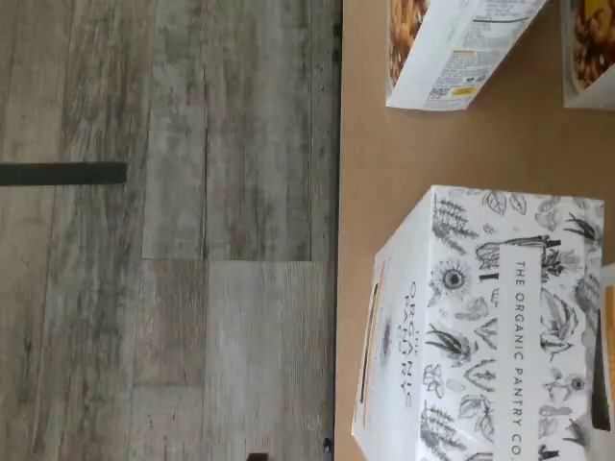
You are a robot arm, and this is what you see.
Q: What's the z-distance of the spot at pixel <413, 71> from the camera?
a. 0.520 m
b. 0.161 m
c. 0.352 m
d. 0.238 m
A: c
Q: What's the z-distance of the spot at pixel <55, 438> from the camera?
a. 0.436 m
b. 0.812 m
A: a
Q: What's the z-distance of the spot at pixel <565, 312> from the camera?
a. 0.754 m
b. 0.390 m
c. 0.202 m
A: c
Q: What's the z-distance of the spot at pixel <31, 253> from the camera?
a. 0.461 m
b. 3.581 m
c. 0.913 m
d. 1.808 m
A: a
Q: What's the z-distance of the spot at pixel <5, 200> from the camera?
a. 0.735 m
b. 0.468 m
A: b
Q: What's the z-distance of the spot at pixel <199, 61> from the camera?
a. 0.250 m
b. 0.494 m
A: b
